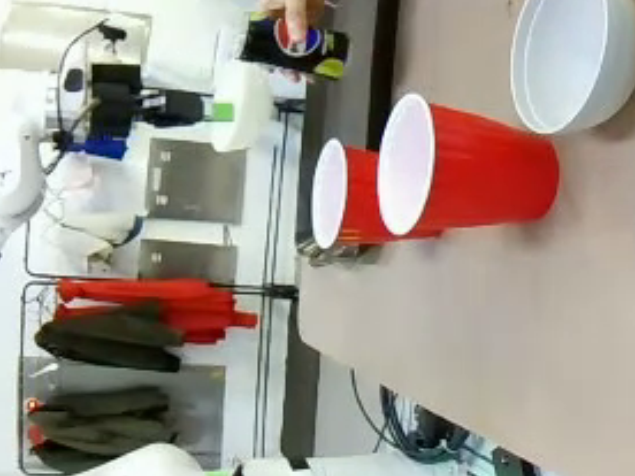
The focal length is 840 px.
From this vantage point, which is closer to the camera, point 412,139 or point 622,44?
point 622,44

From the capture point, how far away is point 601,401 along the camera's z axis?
49.9 centimetres

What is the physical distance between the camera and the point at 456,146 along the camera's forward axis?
0.534m

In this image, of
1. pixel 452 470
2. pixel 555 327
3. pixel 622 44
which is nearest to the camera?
pixel 622 44

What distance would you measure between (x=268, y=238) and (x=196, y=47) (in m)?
1.115

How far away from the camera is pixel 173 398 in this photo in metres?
4.507

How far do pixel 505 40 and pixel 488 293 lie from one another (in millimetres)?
210

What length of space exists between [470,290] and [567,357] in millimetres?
162

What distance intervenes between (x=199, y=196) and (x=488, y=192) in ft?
13.372

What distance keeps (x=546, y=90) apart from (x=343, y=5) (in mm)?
607

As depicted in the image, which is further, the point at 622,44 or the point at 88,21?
the point at 88,21

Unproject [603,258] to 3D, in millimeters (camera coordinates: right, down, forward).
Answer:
(182, 13, 510)

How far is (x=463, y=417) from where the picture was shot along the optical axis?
689 millimetres

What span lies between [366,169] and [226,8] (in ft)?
13.012

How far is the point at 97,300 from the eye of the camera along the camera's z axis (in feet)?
13.973

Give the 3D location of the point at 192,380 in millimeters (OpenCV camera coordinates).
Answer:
(-702, 775, 4533)

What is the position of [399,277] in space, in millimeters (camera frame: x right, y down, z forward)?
(83, 40, 856)

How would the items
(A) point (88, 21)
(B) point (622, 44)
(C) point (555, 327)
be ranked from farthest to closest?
(A) point (88, 21) > (C) point (555, 327) > (B) point (622, 44)

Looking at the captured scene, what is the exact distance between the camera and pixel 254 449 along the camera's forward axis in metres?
4.618

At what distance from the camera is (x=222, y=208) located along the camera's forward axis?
457.8 cm

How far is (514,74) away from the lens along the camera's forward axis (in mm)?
545

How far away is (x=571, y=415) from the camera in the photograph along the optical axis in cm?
53.2

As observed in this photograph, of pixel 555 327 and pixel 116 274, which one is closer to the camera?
pixel 555 327
